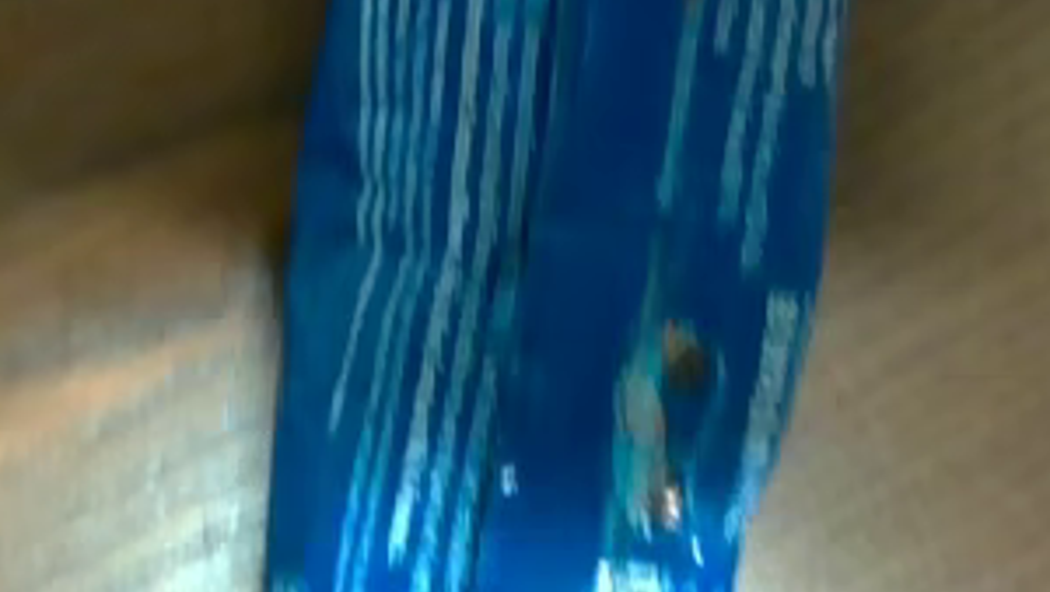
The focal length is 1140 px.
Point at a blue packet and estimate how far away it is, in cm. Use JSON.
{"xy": [558, 229], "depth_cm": 11.0}
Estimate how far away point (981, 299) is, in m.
0.149
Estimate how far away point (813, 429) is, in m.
0.148
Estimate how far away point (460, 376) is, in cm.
11.3
